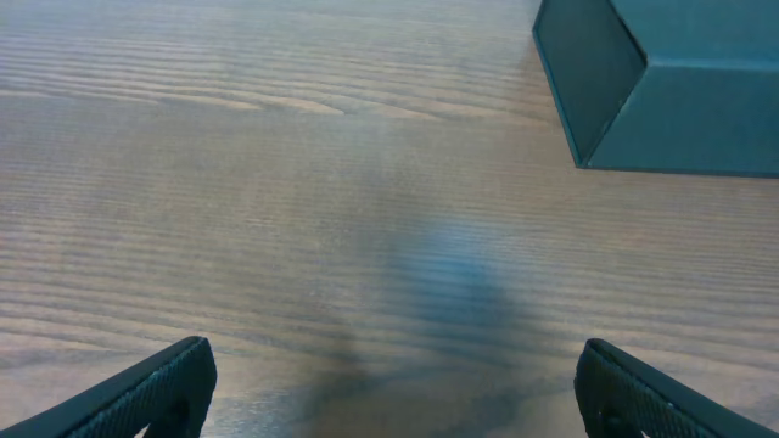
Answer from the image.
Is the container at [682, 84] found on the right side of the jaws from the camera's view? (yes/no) yes
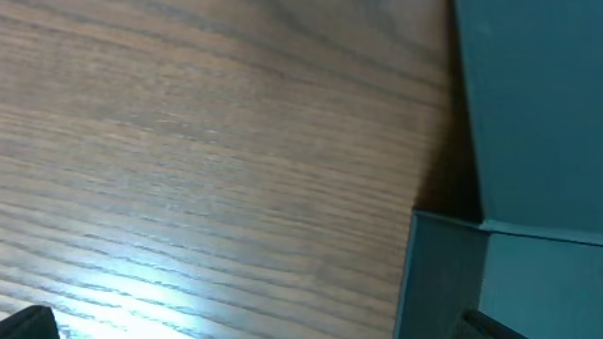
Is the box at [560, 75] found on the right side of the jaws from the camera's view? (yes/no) yes
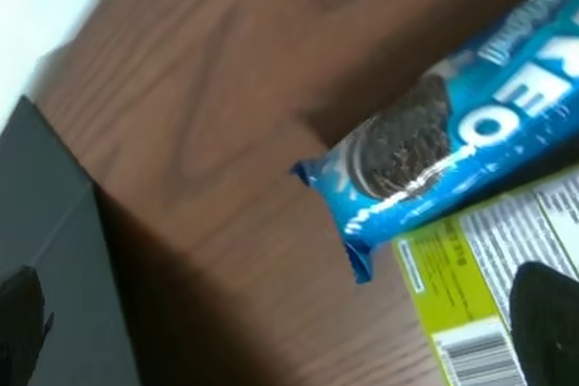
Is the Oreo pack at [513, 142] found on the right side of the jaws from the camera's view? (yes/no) yes
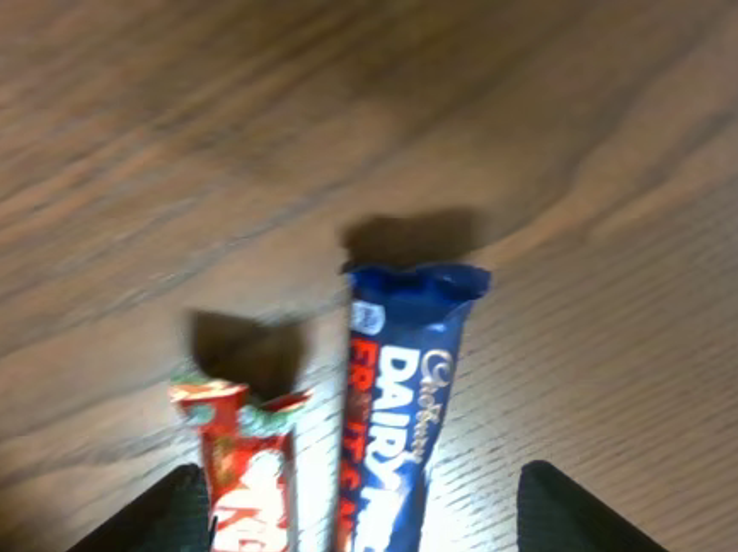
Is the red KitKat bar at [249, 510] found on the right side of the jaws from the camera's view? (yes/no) no
